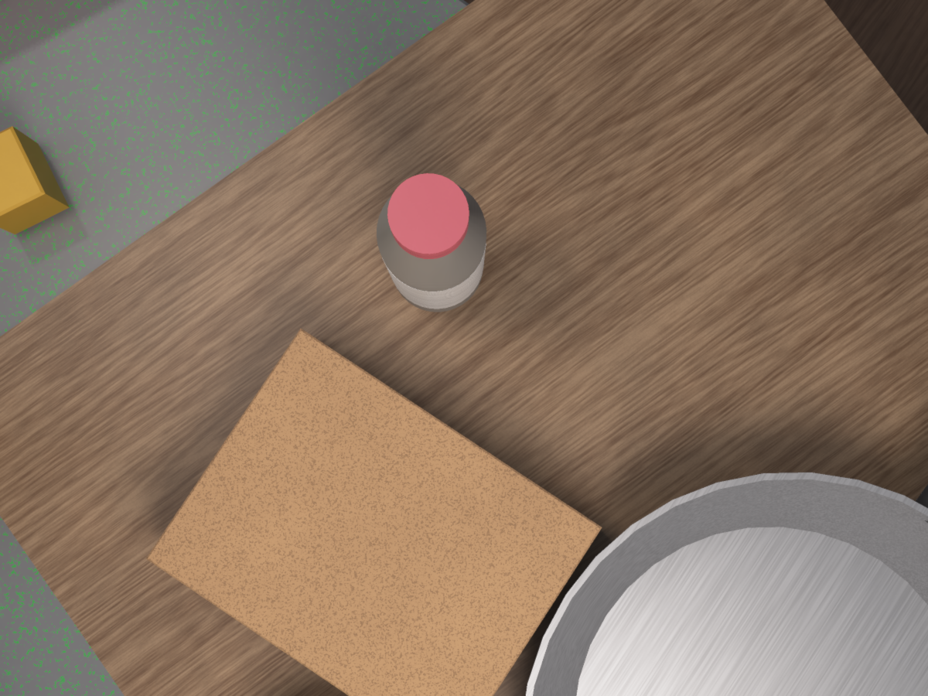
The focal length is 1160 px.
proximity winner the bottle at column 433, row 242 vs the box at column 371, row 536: the bottle
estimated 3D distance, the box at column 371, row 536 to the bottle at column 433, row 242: 5.9 inches
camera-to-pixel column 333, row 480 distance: 20.1 inches
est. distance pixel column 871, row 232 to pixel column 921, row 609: 7.1 inches
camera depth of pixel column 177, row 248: 22.1 inches
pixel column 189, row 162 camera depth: 22.3 inches
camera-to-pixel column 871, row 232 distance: 22.2 inches
